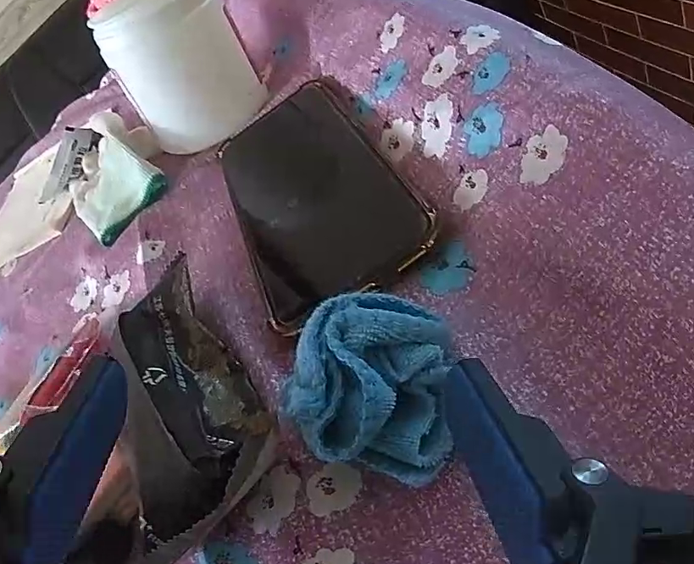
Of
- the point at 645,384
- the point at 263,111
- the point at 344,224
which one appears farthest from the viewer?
the point at 263,111

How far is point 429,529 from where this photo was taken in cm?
13.5

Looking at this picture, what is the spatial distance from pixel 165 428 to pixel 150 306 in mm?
73

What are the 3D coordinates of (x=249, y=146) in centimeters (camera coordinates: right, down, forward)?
(-5.5, -7.7, 28.5)

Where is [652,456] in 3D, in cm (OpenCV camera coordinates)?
(8.0, 4.7, 11.3)

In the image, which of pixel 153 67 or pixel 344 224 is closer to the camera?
pixel 344 224

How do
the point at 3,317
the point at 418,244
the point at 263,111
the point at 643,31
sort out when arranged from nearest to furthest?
the point at 418,244 < the point at 263,111 < the point at 3,317 < the point at 643,31

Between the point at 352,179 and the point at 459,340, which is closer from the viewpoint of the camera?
the point at 459,340

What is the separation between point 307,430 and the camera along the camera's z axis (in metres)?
0.13

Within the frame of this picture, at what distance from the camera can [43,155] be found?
0.53 m

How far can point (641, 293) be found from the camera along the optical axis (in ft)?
0.42

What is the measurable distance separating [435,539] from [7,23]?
5.858 ft

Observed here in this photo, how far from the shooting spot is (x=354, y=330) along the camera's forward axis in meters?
0.14

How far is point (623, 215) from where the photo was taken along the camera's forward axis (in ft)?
0.46

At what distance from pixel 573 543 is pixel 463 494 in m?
0.07

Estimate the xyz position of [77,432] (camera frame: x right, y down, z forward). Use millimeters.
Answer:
(-48, 29, 84)

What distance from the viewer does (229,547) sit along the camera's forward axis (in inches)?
6.25

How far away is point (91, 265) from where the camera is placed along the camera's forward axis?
1.012 feet

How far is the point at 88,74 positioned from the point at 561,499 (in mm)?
1518

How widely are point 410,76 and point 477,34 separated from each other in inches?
1.56

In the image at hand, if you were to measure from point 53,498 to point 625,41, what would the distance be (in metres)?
0.99

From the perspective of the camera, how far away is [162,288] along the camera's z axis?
0.21 meters

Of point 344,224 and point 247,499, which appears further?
point 344,224
